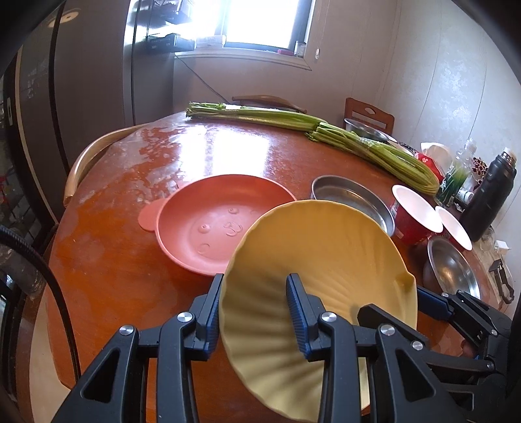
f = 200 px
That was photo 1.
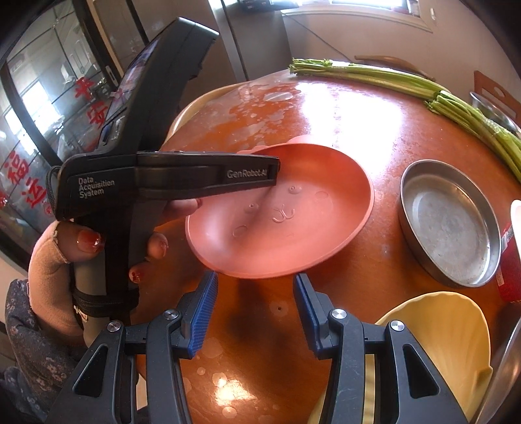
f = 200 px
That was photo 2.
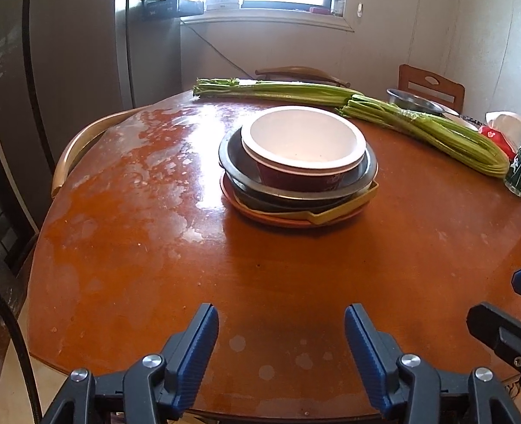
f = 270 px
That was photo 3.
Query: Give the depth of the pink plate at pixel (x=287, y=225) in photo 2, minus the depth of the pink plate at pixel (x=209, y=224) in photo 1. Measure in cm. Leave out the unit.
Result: -4.5
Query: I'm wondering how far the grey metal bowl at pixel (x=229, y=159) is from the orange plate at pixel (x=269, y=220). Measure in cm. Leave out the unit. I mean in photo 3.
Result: 6.4
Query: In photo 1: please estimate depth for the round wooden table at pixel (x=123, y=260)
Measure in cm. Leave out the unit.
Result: 16.4
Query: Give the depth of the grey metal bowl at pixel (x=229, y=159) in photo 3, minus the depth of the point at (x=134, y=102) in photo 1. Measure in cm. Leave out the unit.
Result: -38.7
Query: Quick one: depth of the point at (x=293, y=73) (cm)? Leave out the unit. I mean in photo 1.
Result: 103.3
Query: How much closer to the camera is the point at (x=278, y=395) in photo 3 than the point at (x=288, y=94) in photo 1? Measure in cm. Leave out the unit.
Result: 101.3
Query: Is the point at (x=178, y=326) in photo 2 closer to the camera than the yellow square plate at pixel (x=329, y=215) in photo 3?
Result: Yes.
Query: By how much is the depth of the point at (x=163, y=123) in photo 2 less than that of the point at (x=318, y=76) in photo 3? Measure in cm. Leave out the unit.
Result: 115.2
